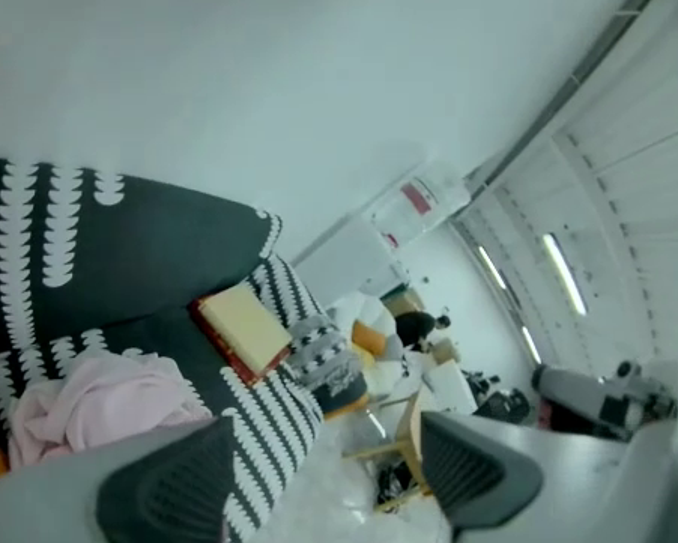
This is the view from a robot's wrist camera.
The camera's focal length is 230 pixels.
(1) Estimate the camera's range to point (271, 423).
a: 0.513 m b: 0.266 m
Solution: a
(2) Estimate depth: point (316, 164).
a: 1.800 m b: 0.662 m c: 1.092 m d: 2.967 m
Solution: b
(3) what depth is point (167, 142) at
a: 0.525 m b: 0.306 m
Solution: b
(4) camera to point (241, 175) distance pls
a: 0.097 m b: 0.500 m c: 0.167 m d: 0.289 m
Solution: b
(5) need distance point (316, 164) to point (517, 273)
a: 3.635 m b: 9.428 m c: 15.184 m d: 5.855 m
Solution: d
